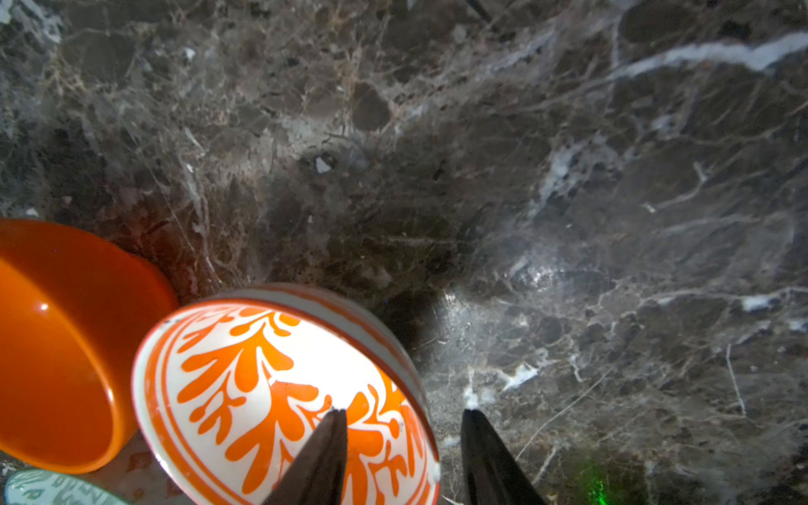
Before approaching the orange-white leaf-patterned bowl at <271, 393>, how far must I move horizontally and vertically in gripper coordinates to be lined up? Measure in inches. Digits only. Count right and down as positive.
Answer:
[-2.7, 1.4]
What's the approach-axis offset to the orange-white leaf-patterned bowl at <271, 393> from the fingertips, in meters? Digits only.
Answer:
0.040
